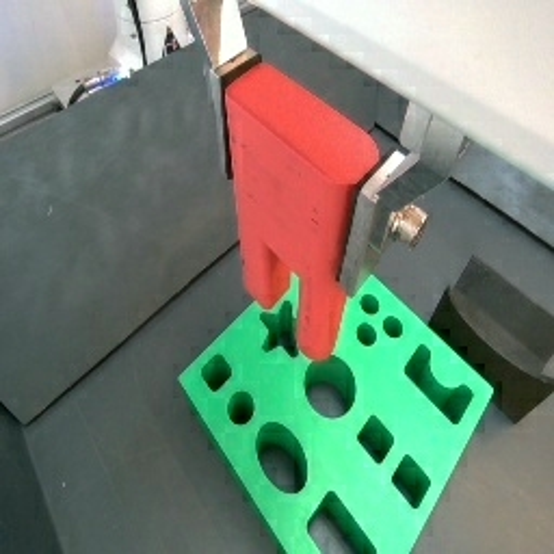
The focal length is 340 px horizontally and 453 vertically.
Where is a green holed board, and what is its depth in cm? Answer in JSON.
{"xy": [371, 462], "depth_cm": 30.5}
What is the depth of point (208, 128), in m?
0.460
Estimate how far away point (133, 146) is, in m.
0.408
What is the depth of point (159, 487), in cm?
34.2
